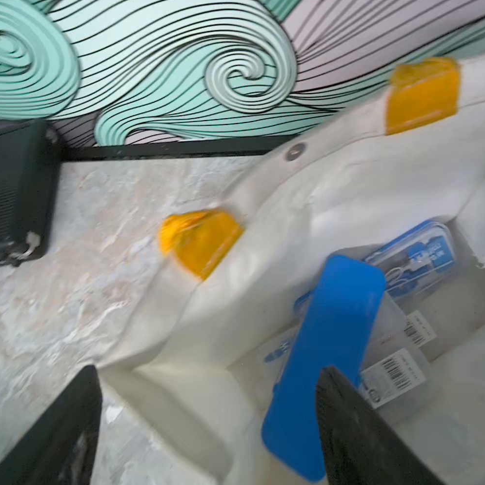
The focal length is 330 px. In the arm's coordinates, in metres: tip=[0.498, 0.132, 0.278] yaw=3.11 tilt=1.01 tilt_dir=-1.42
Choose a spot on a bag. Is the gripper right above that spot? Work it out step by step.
Bag: pixel (481, 147)
Spot straight below the gripper: (269, 395)
Gap right in the image ≈ 0.157 m
Gap up in the image ≈ 0.131 m
Image right, in the arm's axes = (cos(yaw), sin(yaw)) = (cos(3.11), sin(3.11)) = (-1.000, 0.032)
Image up, in the arm's axes = (-sin(yaw), cos(yaw)) = (-0.032, -1.000)
Move = gap right × image right + gap up × image up = 0.157 × (-1.000, 0.032) + 0.131 × (-0.032, -1.000) = (-0.161, -0.126) m
Target = tip + move = (0.498, 0.132) + (-0.161, -0.126) = (0.337, 0.006) m
Length of the move = √((-0.161)² + (-0.126)²) = 0.204 m
Lined up (within 0.02 m)? 0.204 ≥ 0.02, so no
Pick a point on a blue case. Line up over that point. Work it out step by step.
Blue case: pixel (331, 342)
Spot straight below the gripper: (269, 395)
Gap right in the image ≈ 0.052 m
Gap up in the image ≈ 0.035 m
Image right, in the arm's axes = (cos(yaw), sin(yaw)) = (cos(3.11), sin(3.11)) = (-1.000, 0.032)
Image up, in the arm's axes = (-sin(yaw), cos(yaw)) = (-0.032, -1.000)
Move = gap right × image right + gap up × image up = 0.052 × (-1.000, 0.032) + 0.035 × (-0.032, -1.000) = (-0.053, -0.033) m
Target = tip + move = (0.498, 0.132) + (-0.053, -0.033) = (0.445, 0.099) m
Length of the move = √((-0.053)² + (-0.033)²) = 0.062 m
Already lined up (within 0.02 m)? 0.062 ≥ 0.02, so no
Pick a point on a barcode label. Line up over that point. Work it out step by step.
Barcode label: pixel (393, 375)
Spot straight below the gripper: (269, 395)
Gap right in the image ≈ 0.094 m
Gap up in the image ≈ 0.013 m
Image right, in the arm's axes = (cos(yaw), sin(yaw)) = (cos(3.11), sin(3.11)) = (-1.000, 0.032)
Image up, in the arm's axes = (-sin(yaw), cos(yaw)) = (-0.032, -1.000)
Move = gap right × image right + gap up × image up = 0.094 × (-1.000, 0.032) + 0.013 × (-0.032, -1.000) = (-0.094, -0.010) m
Target = tip + move = (0.498, 0.132) + (-0.094, -0.010) = (0.404, 0.122) m
Length of the move = √((-0.094)² + (-0.010)²) = 0.095 m
Already lined up (within 0.02 m)? 0.095 ≥ 0.02, so no
